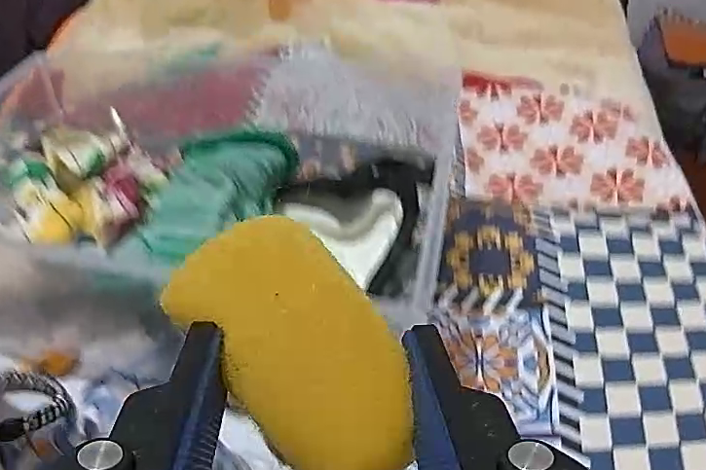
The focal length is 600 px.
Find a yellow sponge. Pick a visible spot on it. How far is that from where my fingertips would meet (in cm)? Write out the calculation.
Where the fingertips would meet: pixel (312, 364), depth ≈ 12.9 cm
Yellow sponge: pixel (312, 358), depth ≈ 11.7 cm
Ahead = object depth - fingertip depth = 11.7 - 12.9 = -1.2 cm
Right of the fingertips ≈ 0.0 cm
Down from the fingertips ≈ -0.5 cm
Total distance = sqrt(ahead^2 + right^2 + down^2) = sqrt((-1.2)^2 + 0.0^2 + (-0.5)^2) = 1.3 cm
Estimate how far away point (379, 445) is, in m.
0.11
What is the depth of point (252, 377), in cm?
11.6
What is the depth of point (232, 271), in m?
0.12
